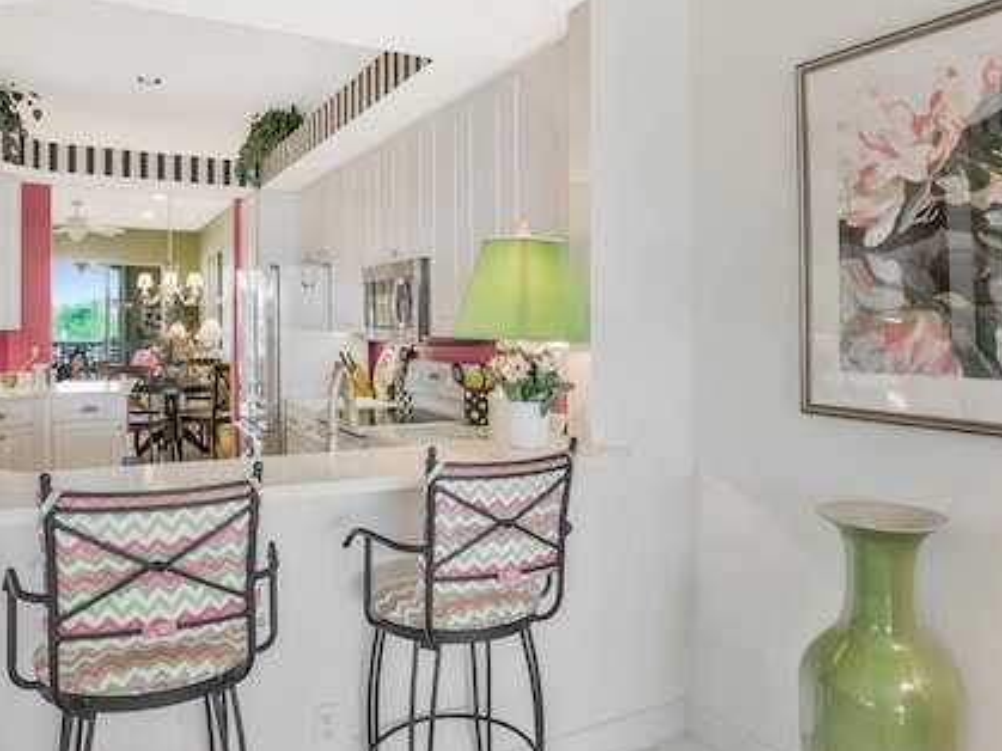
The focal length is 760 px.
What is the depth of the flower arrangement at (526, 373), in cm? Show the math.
Edge pixels: (492, 384), (573, 384)
Actual size: about 24.5 cm
Size in the image = 573 - 492 = 81 px
Distance = focal length * actual size / size in the image = 760 * 24.5 / 81 = 229.9 cm
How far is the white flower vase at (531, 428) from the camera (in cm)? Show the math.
Edge pixels: (528, 400), (528, 449)
Actual size: about 15.0 cm
Size in the image = 449 - 400 = 49 px
Distance = focal length * actual size / size in the image = 760 * 15.0 / 49 = 232.7 cm
